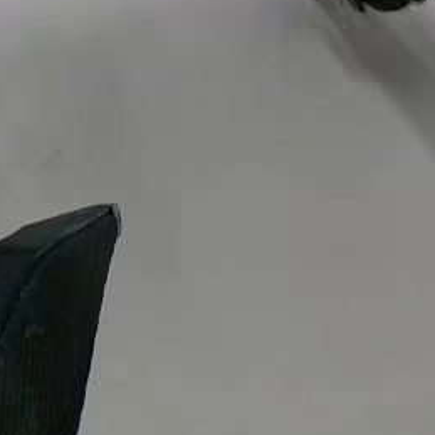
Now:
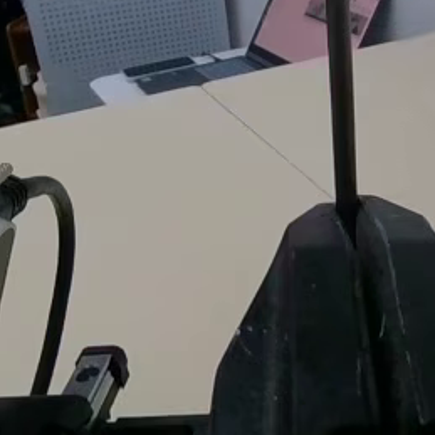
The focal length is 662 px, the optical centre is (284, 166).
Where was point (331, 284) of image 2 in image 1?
on the gripper
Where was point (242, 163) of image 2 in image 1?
out of view
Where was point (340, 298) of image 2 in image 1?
on the gripper
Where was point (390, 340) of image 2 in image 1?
on the gripper
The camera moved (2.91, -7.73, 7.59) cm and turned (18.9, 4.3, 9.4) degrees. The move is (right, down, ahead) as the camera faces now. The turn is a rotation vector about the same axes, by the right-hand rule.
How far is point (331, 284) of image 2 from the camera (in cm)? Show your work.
Match in image 1: it moves with the camera, so can't triangulate
Estimated depth: about 7.1 cm
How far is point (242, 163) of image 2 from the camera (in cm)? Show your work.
Match in image 1: out of view, so can't triangulate
Estimated depth: about 61.0 cm
